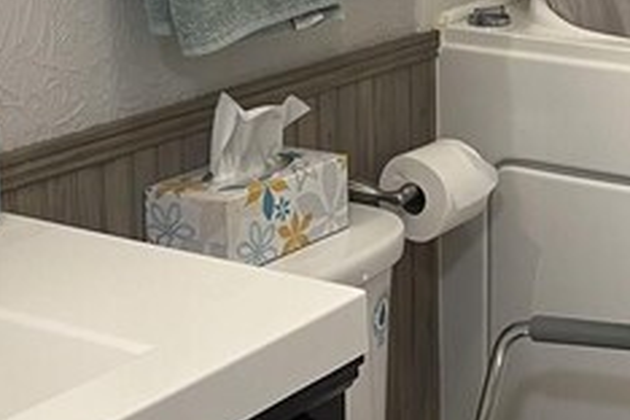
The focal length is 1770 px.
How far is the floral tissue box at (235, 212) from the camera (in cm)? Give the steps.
Edges: (146, 239), (349, 189)
Physical size ≈ 22.3 cm
Size in pixels = √((349 - 146)² + (239 - 189)²) = 209 px
Depth = focal length · physical size / size in pixels = 1770 · 22.3 / 209 = 188.9 cm
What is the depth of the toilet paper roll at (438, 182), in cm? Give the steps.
Edges: (402, 221), (496, 170)
Physical size ≈ 12.9 cm
Size in pixels = √((496 - 402)² + (221 - 170)²) = 107 px
Depth = focal length · physical size / size in pixels = 1770 · 12.9 / 107 = 213.4 cm
